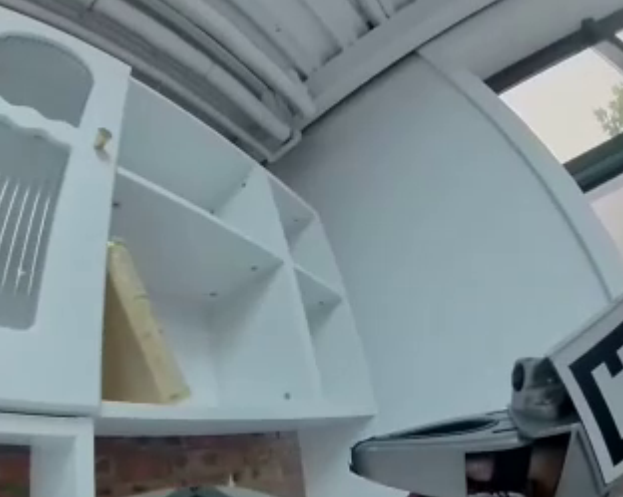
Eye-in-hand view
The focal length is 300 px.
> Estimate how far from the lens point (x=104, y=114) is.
0.38 metres.
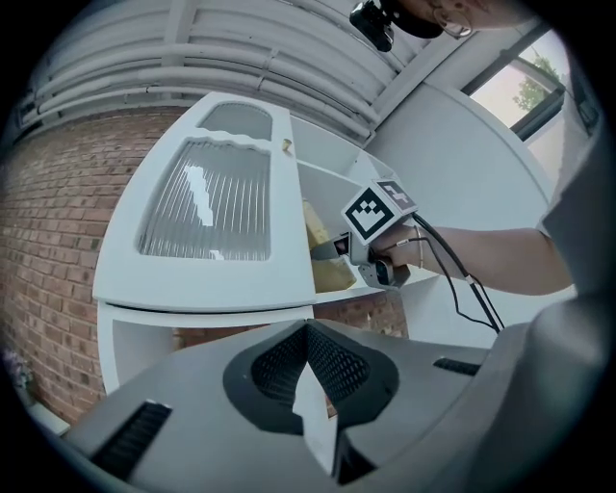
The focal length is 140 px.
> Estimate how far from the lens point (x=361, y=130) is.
1.01 metres.
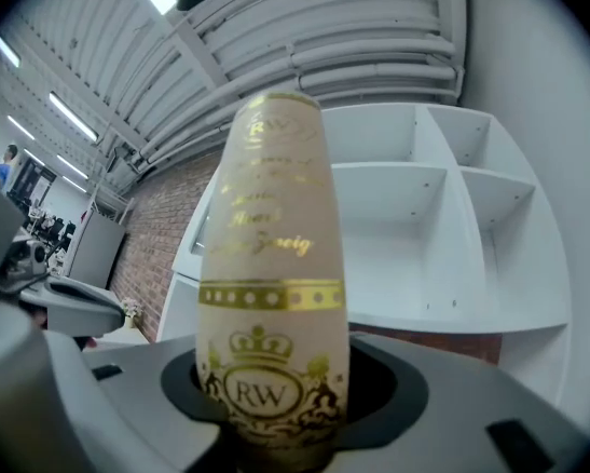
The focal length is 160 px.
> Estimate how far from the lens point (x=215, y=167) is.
1.26 metres.
